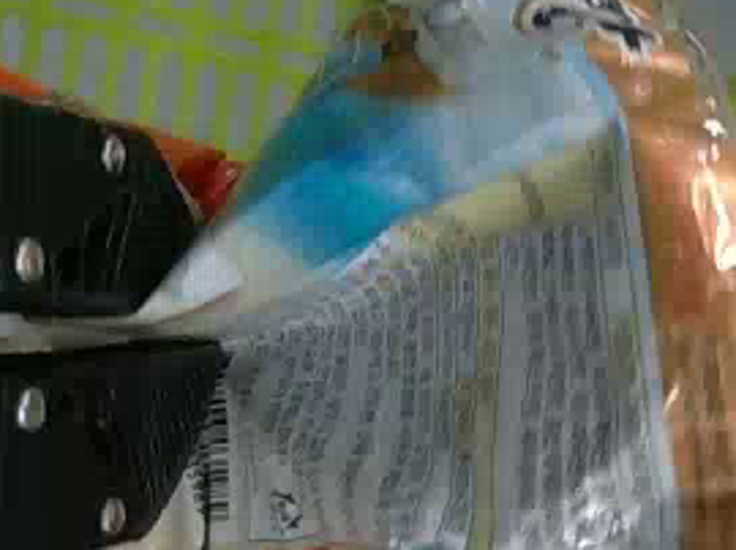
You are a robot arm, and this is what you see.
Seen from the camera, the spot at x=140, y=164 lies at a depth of 15.0 centimeters.
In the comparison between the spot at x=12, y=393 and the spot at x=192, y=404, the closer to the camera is the spot at x=12, y=393.
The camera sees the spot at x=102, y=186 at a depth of 14.2 centimeters.
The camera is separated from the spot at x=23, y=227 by 13.1 centimeters.
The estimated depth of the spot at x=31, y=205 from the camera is 13.2 centimeters.
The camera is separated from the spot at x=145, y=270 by 15.0 centimeters.
